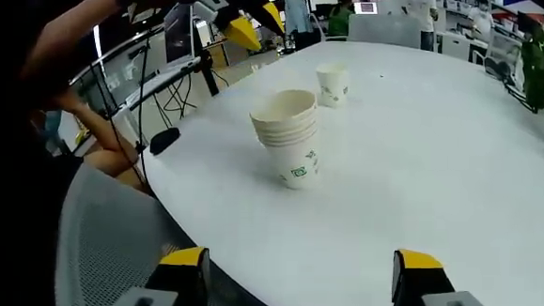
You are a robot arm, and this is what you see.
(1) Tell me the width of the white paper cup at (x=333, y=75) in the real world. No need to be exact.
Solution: 0.06 meters.
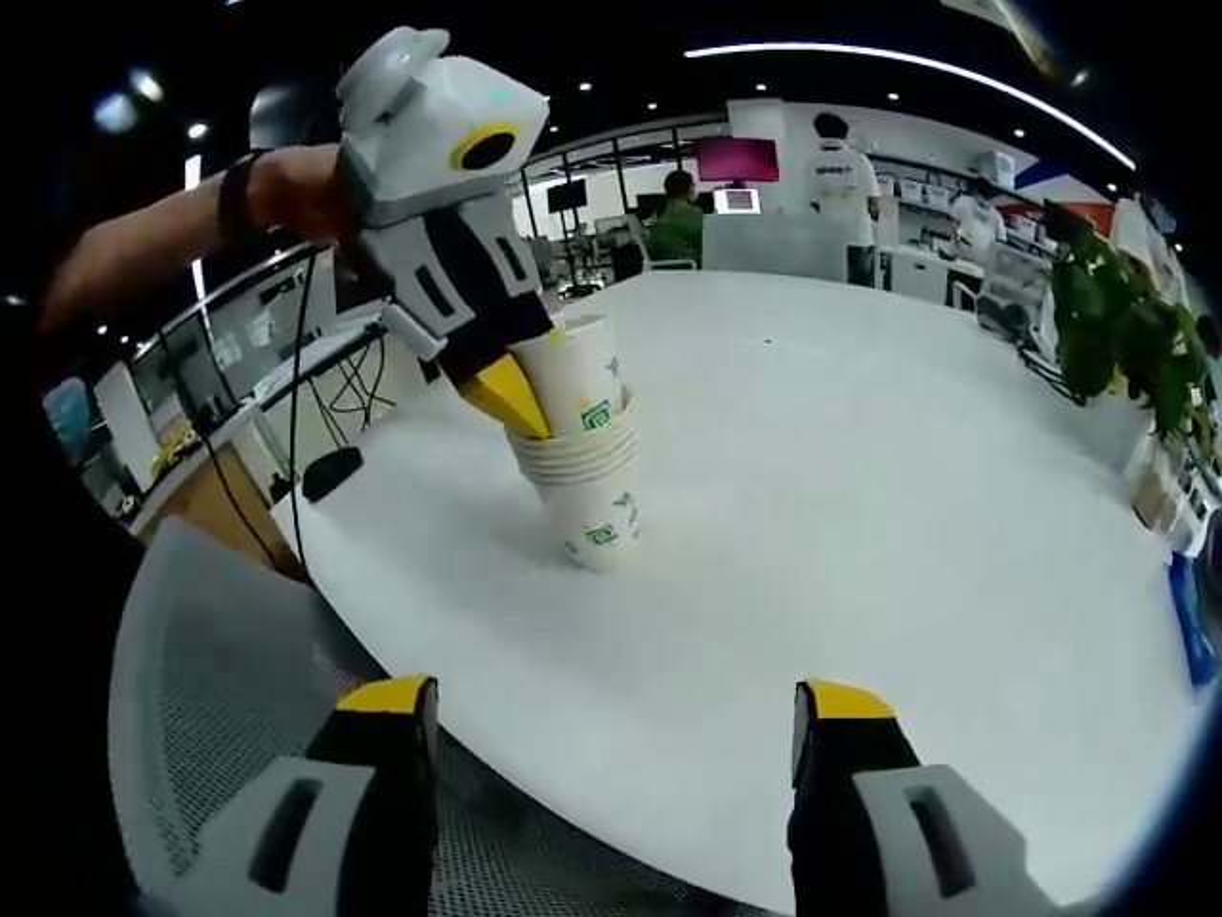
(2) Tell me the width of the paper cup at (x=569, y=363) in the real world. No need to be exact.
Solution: 0.04 meters.
